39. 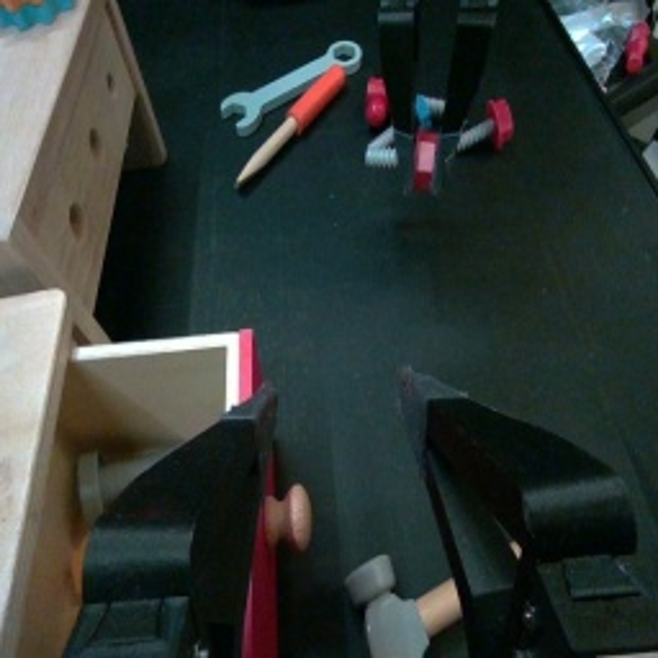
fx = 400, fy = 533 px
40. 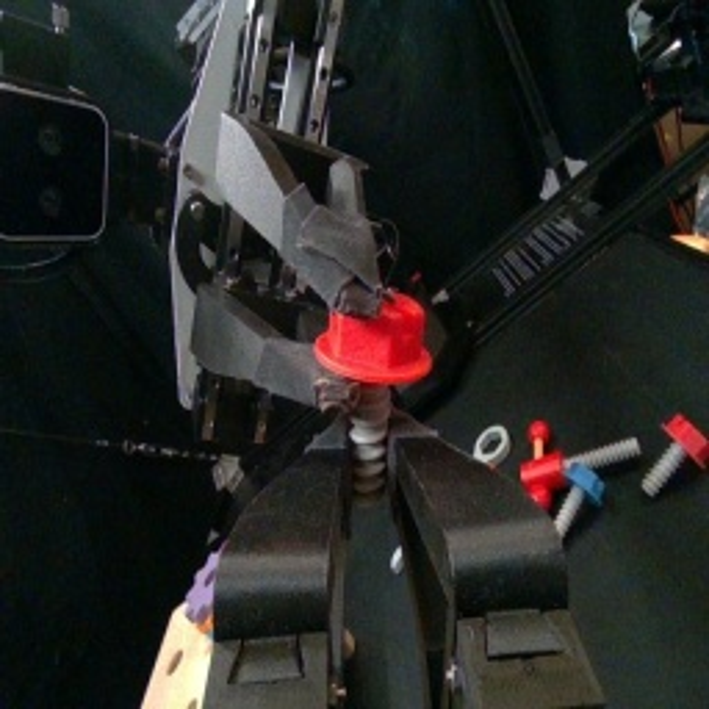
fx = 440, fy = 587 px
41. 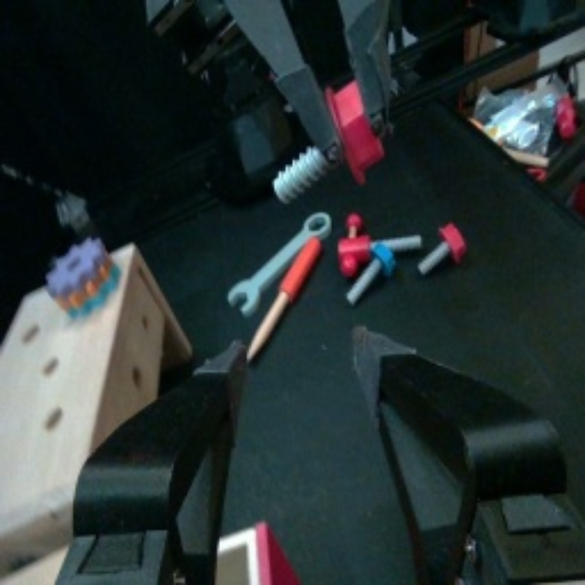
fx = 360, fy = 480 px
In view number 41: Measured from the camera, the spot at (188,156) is 79.1 cm away.
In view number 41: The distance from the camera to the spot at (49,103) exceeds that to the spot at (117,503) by 63.9 cm.
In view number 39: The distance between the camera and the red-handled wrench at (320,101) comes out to 42.4 cm.
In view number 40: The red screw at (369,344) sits 10.1 cm from the camera.
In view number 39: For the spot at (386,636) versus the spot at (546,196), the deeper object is the spot at (546,196).
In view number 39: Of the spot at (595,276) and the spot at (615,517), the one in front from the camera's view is the spot at (615,517).
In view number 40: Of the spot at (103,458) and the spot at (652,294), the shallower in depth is the spot at (652,294).
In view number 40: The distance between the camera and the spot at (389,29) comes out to 72.5 cm.
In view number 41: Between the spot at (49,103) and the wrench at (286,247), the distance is 56.5 cm.
